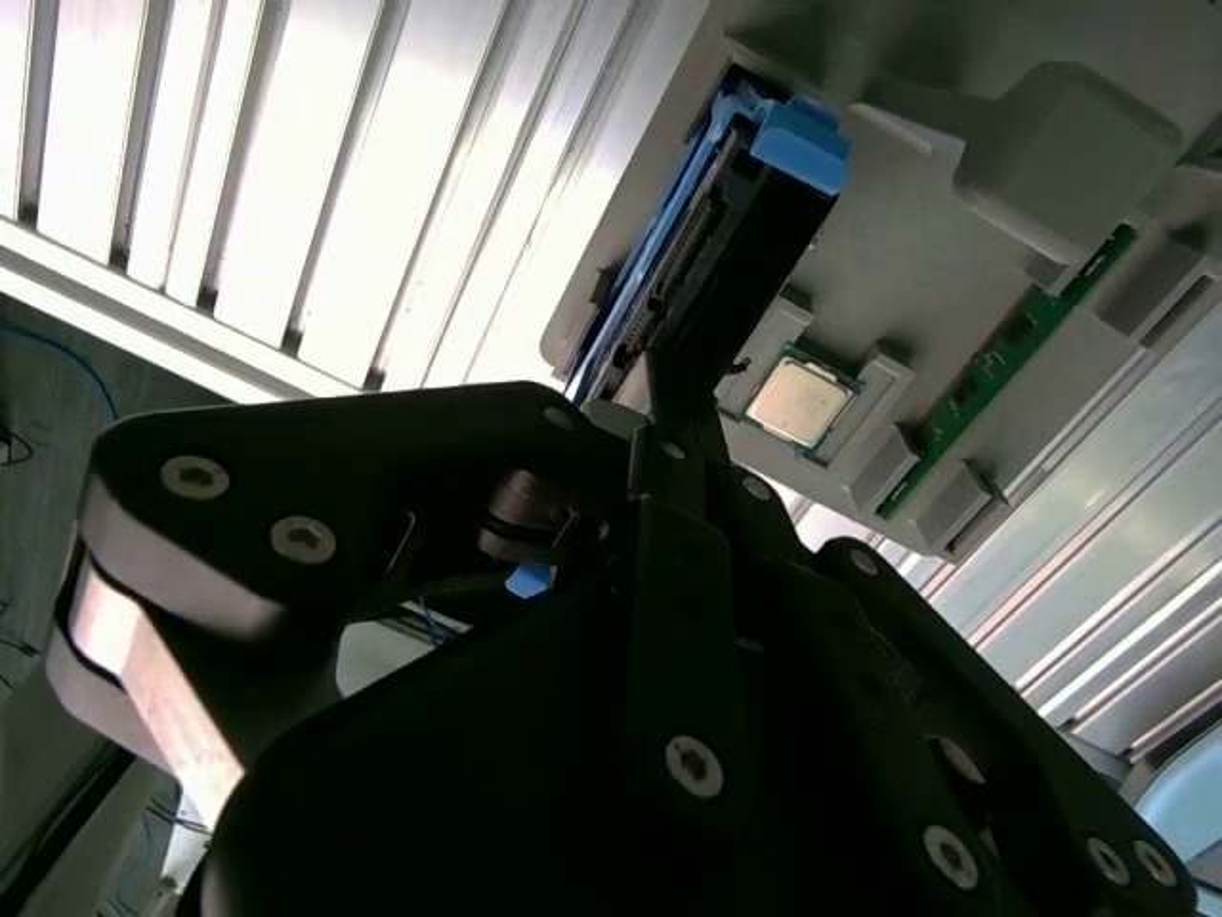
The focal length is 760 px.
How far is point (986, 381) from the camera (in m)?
0.282
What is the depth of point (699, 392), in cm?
15.1
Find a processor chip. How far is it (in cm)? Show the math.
Pixel: (799, 402)
Edge pixels: (767, 379), (832, 424)
Size in pixels = sqrt((832 - 767)**2 + (424 - 379)**2) = 79 px
Real size ~ 3.2 cm
Distance = focal length * real size / size in pixels = 760 * 3.2 / 79 = 30.8 cm
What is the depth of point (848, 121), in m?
0.260
